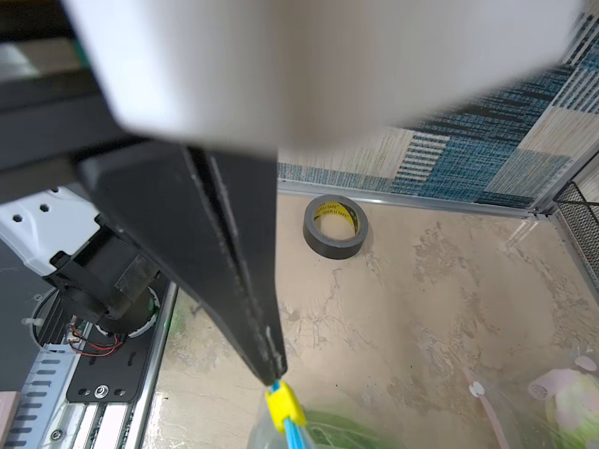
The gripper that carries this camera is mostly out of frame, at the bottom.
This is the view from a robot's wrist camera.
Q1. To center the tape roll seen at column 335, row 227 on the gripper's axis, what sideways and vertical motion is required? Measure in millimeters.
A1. right by 2 millimeters; down by 89 millimeters

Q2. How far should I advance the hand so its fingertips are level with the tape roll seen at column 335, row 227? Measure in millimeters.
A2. 404 millimeters

